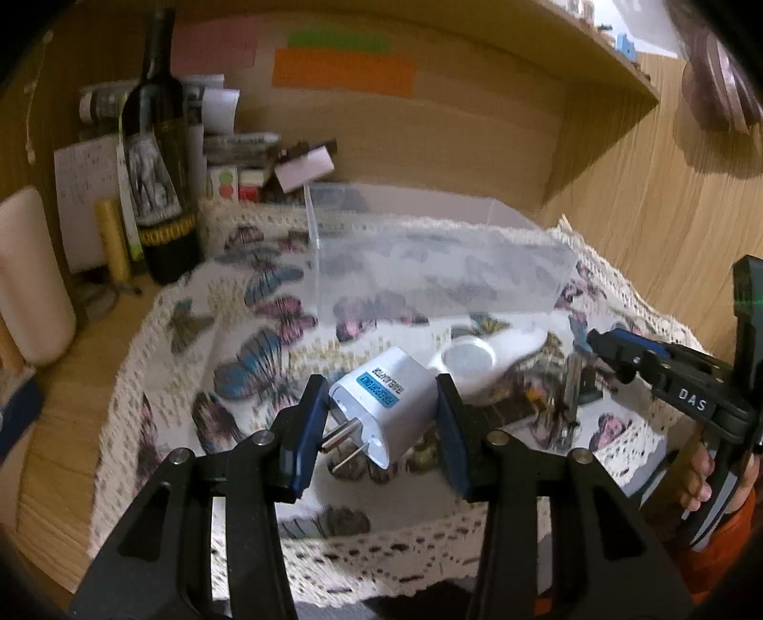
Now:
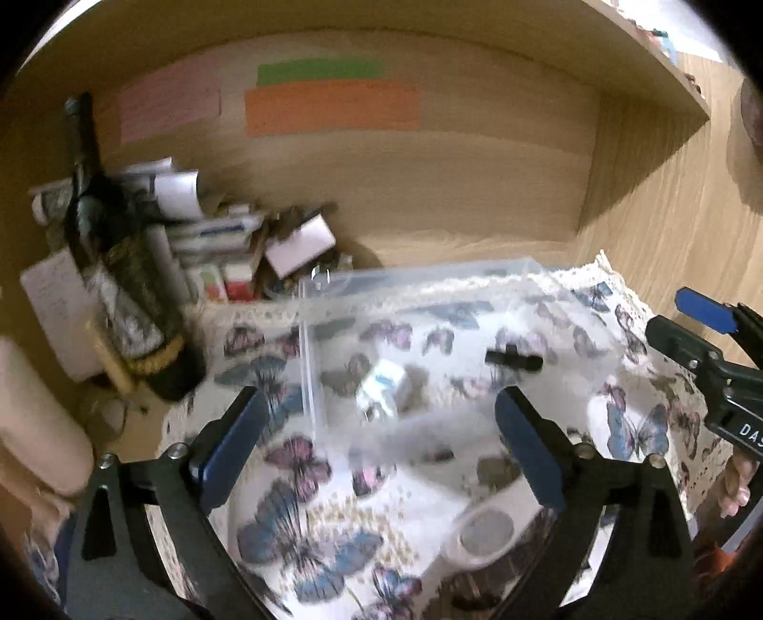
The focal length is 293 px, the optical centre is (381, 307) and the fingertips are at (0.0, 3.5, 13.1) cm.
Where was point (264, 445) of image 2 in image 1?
[255, 303]
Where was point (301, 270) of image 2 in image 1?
[302, 190]
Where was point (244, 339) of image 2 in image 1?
[245, 236]
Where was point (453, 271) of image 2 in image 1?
[429, 209]
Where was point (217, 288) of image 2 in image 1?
[232, 189]
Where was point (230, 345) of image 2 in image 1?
[232, 240]
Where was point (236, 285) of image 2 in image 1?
[247, 190]
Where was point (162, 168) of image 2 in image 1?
[214, 81]
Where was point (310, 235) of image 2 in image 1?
[314, 161]
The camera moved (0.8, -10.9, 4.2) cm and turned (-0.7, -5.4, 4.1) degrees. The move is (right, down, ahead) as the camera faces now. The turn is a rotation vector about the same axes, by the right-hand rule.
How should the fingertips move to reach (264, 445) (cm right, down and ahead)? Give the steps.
Match in image 1: (255, 303)
Lens distortion: too large to triangulate
Estimated depth ≈ 20.2 cm
Right of the camera ≈ -9.3 cm
Down from the camera ≈ 11.0 cm
Offset = (right, down, depth) − fingertips = (-9.3, 11.0, 20.2) − (0.0, 3.5, 13.1) = (-9.3, 7.5, 7.1) cm
Between the fingers? no
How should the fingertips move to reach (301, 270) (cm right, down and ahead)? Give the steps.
Match in image 1: (302, 190)
Lens distortion: too large to triangulate
Estimated depth ≈ 31.4 cm
Right of the camera ≈ -8.8 cm
Down from the camera ≈ -4.2 cm
Offset = (right, down, depth) − fingertips = (-8.8, -4.2, 31.4) − (0.0, 3.5, 13.1) = (-8.8, -7.7, 18.3) cm
Between the fingers? no
